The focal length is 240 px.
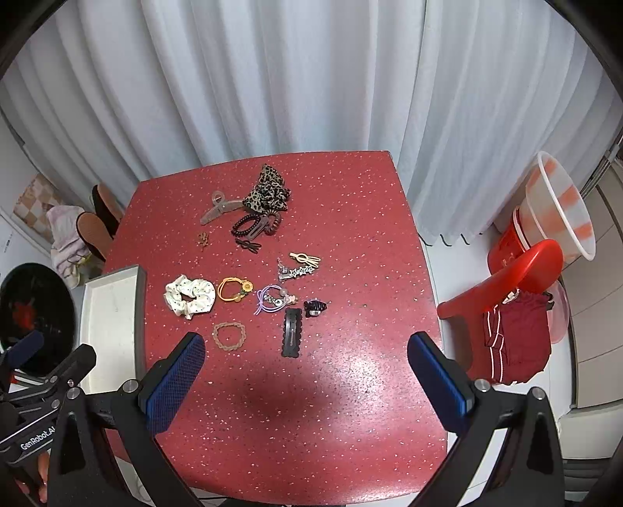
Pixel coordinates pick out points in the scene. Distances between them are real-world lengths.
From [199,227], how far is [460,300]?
2.927 feet

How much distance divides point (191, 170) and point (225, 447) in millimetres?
685

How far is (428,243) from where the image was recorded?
3.552 feet

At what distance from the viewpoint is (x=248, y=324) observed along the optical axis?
0.40m

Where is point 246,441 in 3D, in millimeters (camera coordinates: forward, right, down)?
(303, -93, 280)

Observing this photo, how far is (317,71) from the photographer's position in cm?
44.4

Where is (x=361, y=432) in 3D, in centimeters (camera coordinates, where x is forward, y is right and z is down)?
(30.2, 8.7, 25.6)

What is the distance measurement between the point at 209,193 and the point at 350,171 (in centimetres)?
35.4

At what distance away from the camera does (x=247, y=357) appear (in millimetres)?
369

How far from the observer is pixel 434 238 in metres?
1.04

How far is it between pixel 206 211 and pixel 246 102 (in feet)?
0.97

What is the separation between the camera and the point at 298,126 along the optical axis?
1.846 ft

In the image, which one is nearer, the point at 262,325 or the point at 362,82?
the point at 262,325

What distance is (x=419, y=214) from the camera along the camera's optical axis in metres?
0.90

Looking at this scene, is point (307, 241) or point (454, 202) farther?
point (454, 202)

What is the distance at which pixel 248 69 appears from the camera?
42.2cm

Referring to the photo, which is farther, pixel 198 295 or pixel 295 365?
pixel 198 295
